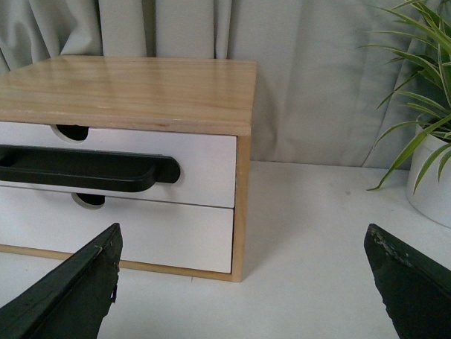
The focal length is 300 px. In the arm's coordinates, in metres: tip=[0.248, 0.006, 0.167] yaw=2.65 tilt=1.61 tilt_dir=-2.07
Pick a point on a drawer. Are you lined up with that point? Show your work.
Drawer: at (206, 165)
Spot straight below the gripper: below the image
Gap right in the image ≈ -0.015 m
Gap up in the image ≈ 0.168 m
Image right, in the arm's axes = (cos(yaw), sin(yaw)) = (cos(2.65), sin(2.65)) = (-0.882, 0.472)
Image up, in the arm's axes = (-sin(yaw), cos(yaw)) = (-0.472, -0.882)
Move = gap right · image right + gap up · image up = -0.015 · (-0.882, 0.472) + 0.168 · (-0.472, -0.882) = (-0.066, -0.155) m
New position = tip + move = (0.248, 0.006) + (-0.066, -0.155) = (0.182, -0.149) m
Length of the move = √((-0.066)² + (-0.155)²) = 0.168 m
Lined up (within 0.02 m)? 0.168 ≥ 0.02, so no
